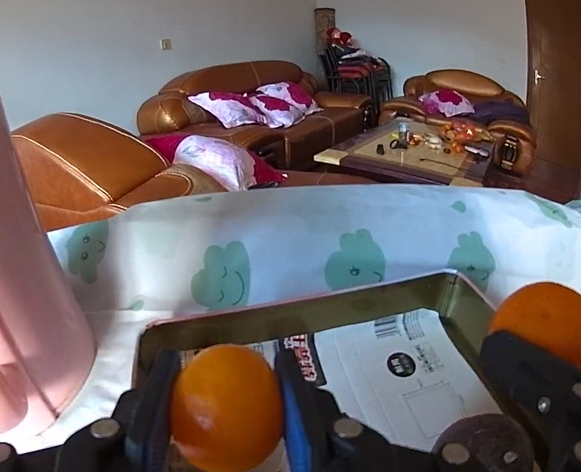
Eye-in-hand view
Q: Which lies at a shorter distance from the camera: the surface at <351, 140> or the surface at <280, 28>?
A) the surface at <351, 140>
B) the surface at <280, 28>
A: A
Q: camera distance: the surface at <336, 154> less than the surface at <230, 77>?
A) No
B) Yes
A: B
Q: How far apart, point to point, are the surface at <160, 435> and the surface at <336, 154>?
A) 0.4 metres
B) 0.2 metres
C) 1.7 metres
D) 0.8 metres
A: C
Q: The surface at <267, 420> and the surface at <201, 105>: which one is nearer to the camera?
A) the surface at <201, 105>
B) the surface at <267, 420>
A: B
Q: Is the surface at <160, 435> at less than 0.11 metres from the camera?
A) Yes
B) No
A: A
